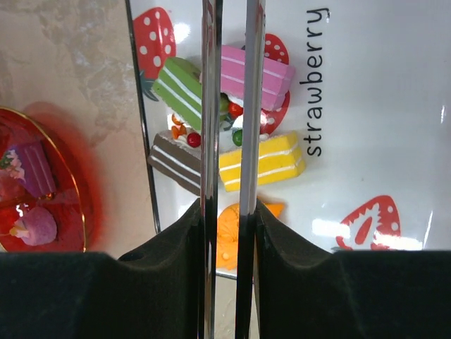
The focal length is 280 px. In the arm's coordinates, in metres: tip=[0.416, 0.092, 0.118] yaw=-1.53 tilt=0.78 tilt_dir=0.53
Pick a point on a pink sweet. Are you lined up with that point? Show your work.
Pink sweet: at (36, 229)
Going straight down, the gripper lands at: (269, 174)
Offset right in the image ~ -0.334 m
Offset up in the image ~ -0.109 m
Image right, in the arm's axes = (cos(yaw), sin(yaw)) = (cos(-1.53), sin(-1.53)) = (0.041, -0.999)
Image up, in the arm's axes = (-sin(yaw), cos(yaw)) = (0.999, 0.041)
Move = offset right * image right + offset up * image up = -0.334 * (0.041, -0.999) + (-0.109) * (0.999, 0.041) = (-0.123, 0.329) m
Target = tip + move = (0.416, 0.092) + (-0.123, 0.329) = (0.293, 0.421) m
Length of the move = sqrt((-0.123)**2 + 0.329**2) = 0.351 m
Lined up (within 0.02 m)? 0.351 >= 0.02, so no
